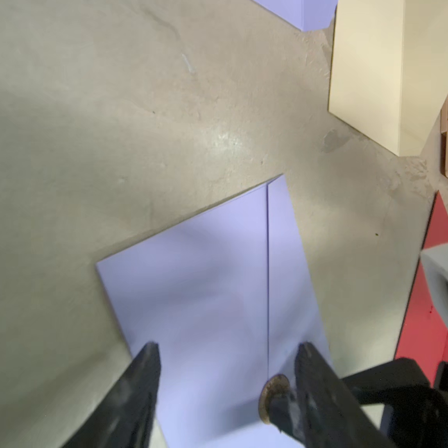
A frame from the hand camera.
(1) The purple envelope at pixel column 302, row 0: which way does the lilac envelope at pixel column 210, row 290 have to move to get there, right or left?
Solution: right
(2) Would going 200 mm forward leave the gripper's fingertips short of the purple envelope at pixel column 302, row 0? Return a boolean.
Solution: false
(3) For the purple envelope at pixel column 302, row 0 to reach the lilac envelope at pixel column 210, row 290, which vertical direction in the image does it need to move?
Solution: down
